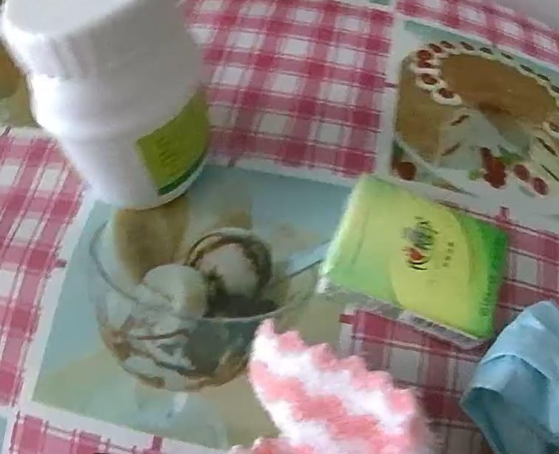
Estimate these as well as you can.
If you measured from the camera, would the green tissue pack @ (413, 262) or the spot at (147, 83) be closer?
the spot at (147, 83)

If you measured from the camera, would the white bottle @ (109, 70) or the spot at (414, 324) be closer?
the white bottle @ (109, 70)

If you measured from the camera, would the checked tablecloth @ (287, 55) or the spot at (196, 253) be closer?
the spot at (196, 253)

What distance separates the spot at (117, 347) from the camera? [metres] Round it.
about 0.16 metres

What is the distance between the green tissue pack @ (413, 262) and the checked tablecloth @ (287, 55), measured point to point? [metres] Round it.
about 0.13 metres

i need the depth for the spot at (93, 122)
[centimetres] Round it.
about 13 centimetres

